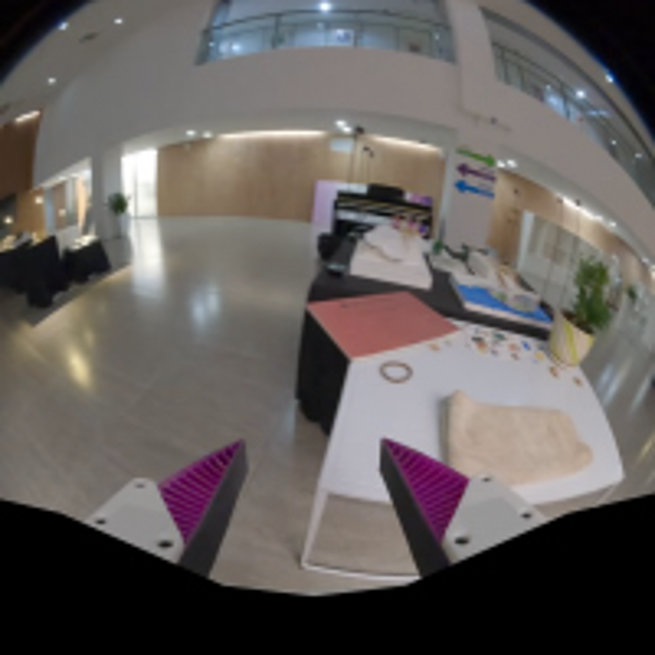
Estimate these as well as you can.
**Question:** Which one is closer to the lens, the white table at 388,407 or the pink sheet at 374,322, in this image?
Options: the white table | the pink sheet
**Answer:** the white table

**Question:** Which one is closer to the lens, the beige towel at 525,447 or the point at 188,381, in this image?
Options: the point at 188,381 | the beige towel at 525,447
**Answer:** the beige towel at 525,447

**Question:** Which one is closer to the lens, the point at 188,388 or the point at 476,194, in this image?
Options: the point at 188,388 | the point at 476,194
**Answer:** the point at 188,388

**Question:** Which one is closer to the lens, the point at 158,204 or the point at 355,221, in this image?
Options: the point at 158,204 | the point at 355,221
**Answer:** the point at 355,221

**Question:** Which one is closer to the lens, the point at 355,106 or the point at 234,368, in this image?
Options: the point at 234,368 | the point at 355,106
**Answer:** the point at 234,368

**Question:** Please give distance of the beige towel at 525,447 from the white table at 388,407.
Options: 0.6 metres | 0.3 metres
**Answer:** 0.3 metres

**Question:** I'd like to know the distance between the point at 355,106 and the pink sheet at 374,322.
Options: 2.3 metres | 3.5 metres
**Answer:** 3.5 metres

